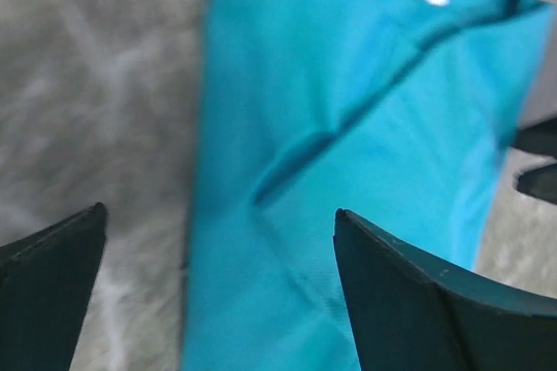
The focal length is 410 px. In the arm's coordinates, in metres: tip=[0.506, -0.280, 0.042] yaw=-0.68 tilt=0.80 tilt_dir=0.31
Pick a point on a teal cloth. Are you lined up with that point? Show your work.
Teal cloth: pixel (366, 99)
Where the gripper would land, going straight down: (195, 201)
Error right in the picture ≈ 0.089 m
Error up in the picture ≈ 0.040 m
Picture right, in the arm's axes = (cos(yaw), sin(yaw)) = (cos(-0.68), sin(-0.68)) = (0.778, -0.629)
Picture up, in the arm's axes = (-sin(yaw), cos(yaw)) = (0.629, 0.778)
Move = error right × picture right + error up × picture up = 0.089 × (0.778, -0.629) + 0.040 × (0.629, 0.778) = (0.094, -0.025) m
New position = tip + move = (0.506, -0.280) + (0.094, -0.025) = (0.600, -0.305) m
Distance to move = √(0.094² + (-0.025)²) = 0.097 m
Lined up (within 0.02 m)? 0.097 ≥ 0.02, so no
